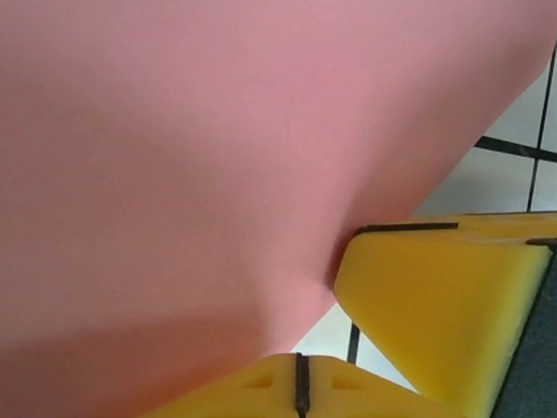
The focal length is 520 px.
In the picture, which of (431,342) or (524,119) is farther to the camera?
(524,119)

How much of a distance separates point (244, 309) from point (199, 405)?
0.099 feet

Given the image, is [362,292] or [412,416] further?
[362,292]

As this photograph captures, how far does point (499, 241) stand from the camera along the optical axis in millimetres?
88

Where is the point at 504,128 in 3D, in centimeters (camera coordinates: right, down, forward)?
(7.5, -2.7, 17.0)

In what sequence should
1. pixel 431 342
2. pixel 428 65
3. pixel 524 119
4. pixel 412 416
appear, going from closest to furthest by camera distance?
1. pixel 412 416
2. pixel 431 342
3. pixel 428 65
4. pixel 524 119

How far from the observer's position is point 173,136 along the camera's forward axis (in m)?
0.085

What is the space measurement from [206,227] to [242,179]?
0.011 metres

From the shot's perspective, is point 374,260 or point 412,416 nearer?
point 412,416

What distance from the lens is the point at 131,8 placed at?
0.076m

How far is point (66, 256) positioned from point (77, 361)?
17 millimetres

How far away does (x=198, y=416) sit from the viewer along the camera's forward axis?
0.072m

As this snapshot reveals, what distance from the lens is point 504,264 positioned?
3.30 inches

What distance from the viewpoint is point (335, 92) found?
4.33 inches

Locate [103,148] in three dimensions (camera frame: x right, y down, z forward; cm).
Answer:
(-2.6, -0.9, 7.7)

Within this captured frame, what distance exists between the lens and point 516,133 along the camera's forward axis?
0.177m

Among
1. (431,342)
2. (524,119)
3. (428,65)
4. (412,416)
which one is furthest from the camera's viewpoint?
(524,119)

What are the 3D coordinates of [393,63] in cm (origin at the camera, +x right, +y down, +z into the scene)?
(2.7, -3.5, 12.2)

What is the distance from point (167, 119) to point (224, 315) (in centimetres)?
3.9

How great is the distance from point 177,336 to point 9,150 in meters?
0.042

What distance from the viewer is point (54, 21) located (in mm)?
69

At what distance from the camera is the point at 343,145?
11.5cm

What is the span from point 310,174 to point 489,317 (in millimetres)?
45
